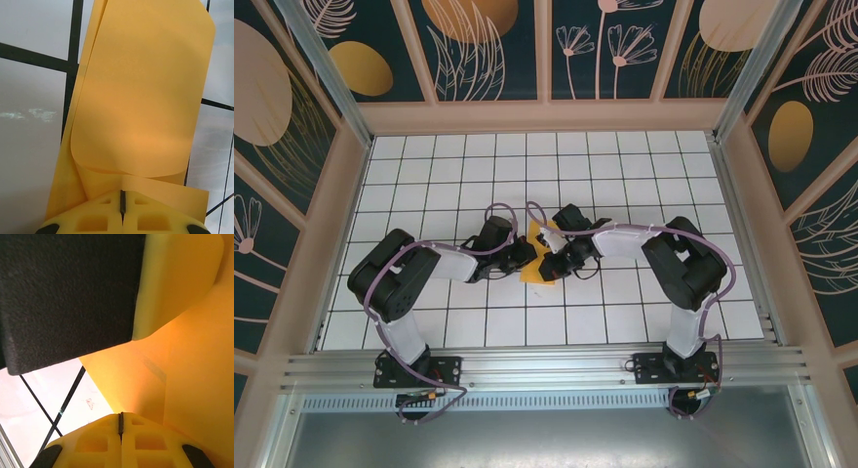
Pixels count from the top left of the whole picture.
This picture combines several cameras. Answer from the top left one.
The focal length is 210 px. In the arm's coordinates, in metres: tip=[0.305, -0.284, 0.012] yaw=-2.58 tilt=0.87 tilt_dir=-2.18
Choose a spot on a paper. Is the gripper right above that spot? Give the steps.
Paper: pixel (136, 94)
Spot straight below the gripper: (117, 198)
Error right in the picture ≈ 0.011 m
Error up in the picture ≈ 0.047 m
Picture right, in the arm's axes = (cos(yaw), sin(yaw)) = (cos(-2.58), sin(-2.58)) = (-0.846, -0.533)
Picture up, in the arm's axes = (-sin(yaw), cos(yaw)) = (0.533, -0.846)
Move = error right × picture right + error up × picture up = 0.011 × (-0.846, -0.533) + 0.047 × (0.533, -0.846) = (0.016, -0.046) m
Goal = tip + move = (0.305, -0.284) + (0.016, -0.046) = (0.321, -0.330) m
Length of the move = √(0.016² + (-0.046)²) = 0.049 m
Lined up (within 0.02 m)? 0.049 ≥ 0.02, so no
